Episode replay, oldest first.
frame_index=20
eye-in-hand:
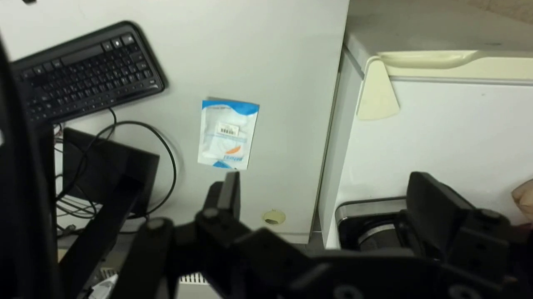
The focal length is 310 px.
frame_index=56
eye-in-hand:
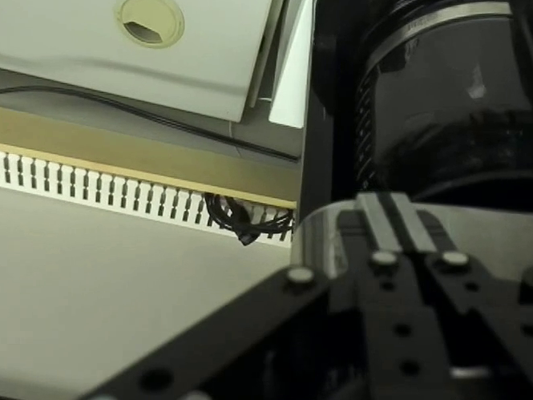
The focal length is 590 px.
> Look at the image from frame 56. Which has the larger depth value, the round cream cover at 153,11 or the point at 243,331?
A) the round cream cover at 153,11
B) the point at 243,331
A) the round cream cover at 153,11
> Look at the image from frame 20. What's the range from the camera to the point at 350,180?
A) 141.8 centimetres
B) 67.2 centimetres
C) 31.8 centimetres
B) 67.2 centimetres
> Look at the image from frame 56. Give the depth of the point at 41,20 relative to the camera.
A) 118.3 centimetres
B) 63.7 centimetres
B) 63.7 centimetres
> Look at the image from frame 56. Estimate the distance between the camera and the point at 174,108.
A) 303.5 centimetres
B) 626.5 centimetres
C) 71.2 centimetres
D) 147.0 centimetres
C) 71.2 centimetres
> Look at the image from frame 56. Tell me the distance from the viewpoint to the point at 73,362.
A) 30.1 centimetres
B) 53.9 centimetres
B) 53.9 centimetres
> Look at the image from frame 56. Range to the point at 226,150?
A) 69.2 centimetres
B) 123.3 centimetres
A) 69.2 centimetres
